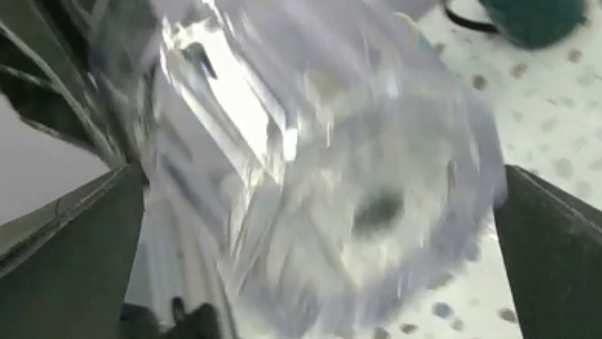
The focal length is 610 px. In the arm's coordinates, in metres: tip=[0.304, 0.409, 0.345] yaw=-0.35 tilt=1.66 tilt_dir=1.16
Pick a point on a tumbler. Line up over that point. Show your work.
Tumbler: pixel (310, 130)
Where the gripper would land: (315, 180)
Error right in the picture ~ 0.020 m
Error up in the picture ~ -0.016 m (measured parallel to the ground, though from here the point appears above the landing spot)
Picture right, in the arm's axes = (cos(yaw), sin(yaw)) = (cos(-0.35), sin(-0.35)) = (0.939, -0.343)
Picture up, in the arm's axes = (-sin(yaw), cos(yaw)) = (0.343, 0.939)
Move = error right * picture right + error up * picture up = 0.020 * (0.939, -0.343) + (-0.016) * (0.343, 0.939) = (0.013, -0.022) m
Target = tip + move = (0.304, 0.409) + (0.013, -0.022) = (0.317, 0.387) m
Distance to move = sqrt(0.013**2 + (-0.022)**2) = 0.026 m
Lined up to begin with (within 0.02 m)? 0.026 >= 0.02, so no
